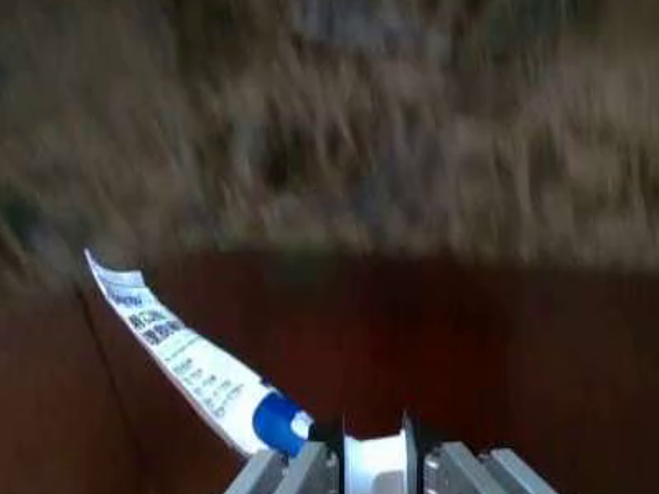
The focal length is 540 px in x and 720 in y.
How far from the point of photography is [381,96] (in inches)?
12.37

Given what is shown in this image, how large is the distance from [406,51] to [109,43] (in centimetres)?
17.8

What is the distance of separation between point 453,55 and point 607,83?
0.08 meters

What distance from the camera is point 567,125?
0.30 m

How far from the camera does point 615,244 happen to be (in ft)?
1.06

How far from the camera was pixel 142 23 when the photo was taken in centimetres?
32.1

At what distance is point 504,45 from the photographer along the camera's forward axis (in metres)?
0.29

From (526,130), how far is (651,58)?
67 millimetres

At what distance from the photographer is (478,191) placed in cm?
32.7

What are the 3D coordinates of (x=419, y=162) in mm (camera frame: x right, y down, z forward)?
(55, -39, 328)

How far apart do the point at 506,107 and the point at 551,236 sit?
0.236 ft

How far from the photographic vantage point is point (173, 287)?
48.7 centimetres

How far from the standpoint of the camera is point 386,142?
327 mm

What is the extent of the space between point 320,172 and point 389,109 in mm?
56

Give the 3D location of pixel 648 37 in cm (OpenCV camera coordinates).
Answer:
(16.2, -8.0, 26.9)

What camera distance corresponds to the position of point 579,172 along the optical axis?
0.31 meters

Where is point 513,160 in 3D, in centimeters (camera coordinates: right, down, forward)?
(10.8, -3.8, 31.5)
